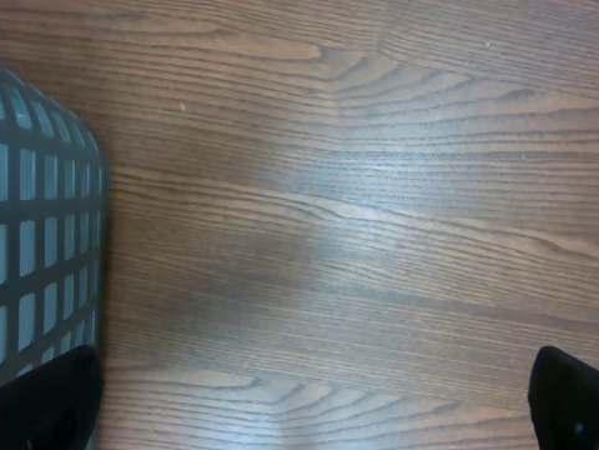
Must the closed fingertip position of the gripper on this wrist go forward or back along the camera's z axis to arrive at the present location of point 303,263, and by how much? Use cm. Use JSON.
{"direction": "forward", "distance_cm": 24.9}

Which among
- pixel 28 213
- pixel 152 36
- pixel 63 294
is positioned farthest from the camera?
pixel 152 36

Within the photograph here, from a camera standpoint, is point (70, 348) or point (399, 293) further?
point (399, 293)

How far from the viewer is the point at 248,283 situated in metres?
0.344

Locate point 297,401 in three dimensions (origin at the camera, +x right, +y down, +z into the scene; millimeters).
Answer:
(-1, 154, 353)

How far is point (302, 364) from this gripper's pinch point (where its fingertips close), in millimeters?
269

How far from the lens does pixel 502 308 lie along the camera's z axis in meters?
0.352

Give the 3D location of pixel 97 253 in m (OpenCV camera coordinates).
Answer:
(-0.152, 0.021, 0.309)

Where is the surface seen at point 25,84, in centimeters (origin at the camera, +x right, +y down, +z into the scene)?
(-14.3, -7.4, 21.4)

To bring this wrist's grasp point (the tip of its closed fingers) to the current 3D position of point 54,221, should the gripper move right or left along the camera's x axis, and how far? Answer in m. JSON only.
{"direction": "left", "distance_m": 0.137}

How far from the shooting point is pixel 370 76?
0.334 metres

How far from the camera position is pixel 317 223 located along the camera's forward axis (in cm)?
34.2

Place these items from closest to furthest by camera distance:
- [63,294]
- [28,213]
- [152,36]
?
[28,213] < [63,294] < [152,36]

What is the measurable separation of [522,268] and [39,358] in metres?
0.362

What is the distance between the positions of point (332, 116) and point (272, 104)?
0.050 m

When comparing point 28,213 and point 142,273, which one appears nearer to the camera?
point 28,213

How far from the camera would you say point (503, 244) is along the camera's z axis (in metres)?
0.348

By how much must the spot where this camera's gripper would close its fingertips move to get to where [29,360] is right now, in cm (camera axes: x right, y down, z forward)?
(-14.0, 3.5, 11.4)

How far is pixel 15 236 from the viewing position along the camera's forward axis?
18.9 centimetres

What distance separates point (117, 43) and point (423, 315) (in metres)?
0.340

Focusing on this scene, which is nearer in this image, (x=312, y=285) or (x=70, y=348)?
(x=70, y=348)

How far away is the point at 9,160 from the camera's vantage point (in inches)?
7.15

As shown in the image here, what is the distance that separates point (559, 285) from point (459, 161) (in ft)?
0.472

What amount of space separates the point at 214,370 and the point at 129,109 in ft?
0.748

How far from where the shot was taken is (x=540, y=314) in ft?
1.159

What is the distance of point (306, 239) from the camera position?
1.123 ft

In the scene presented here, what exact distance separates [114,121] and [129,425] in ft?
0.842
